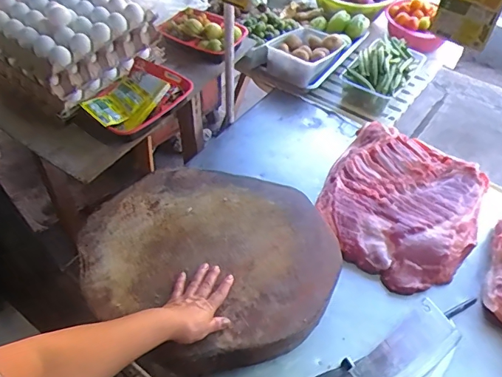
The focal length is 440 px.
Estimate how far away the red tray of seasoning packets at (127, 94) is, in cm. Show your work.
Edge pixels: (93, 136), (173, 69)
Physical size ≈ 22.0 cm
Size in the image = √((173 - 93)² + (136 - 69)²) = 104 px
Distance = focal length × physical size / size in the image = 440 × 22.0 / 104 = 93.1 cm
